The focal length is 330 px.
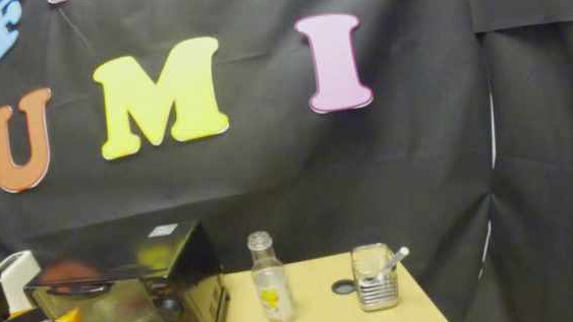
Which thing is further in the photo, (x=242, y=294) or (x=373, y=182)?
(x=373, y=182)

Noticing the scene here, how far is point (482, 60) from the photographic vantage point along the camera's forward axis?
0.722 metres

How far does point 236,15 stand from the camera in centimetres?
71.6

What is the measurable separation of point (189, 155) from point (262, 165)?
17.7cm

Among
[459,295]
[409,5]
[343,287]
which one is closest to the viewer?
[343,287]

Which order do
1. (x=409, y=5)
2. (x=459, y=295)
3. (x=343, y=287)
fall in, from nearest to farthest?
(x=343, y=287), (x=409, y=5), (x=459, y=295)

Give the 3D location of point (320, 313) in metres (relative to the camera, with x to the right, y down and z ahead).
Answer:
(0.052, 0.306, 0.519)

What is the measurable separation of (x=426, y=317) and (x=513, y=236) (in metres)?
0.477

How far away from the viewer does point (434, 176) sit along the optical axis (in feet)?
2.571

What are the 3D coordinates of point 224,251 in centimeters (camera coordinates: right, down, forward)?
(-16.5, 25.4, 79.4)

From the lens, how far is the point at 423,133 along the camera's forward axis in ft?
2.519

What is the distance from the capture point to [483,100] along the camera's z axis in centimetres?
75.0

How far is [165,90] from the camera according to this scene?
2.414 ft

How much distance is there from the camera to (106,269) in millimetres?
446

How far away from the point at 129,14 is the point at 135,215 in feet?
1.937

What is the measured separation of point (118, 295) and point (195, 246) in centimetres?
17.6

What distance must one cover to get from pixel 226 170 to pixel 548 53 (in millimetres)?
798

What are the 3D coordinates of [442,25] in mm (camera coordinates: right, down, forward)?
(376, -421, 715)

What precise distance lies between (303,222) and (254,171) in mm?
188

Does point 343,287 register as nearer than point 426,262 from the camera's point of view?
Yes

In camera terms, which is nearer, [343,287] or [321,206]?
[343,287]

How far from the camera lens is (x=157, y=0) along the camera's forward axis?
2.284 feet

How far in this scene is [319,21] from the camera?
0.715 meters
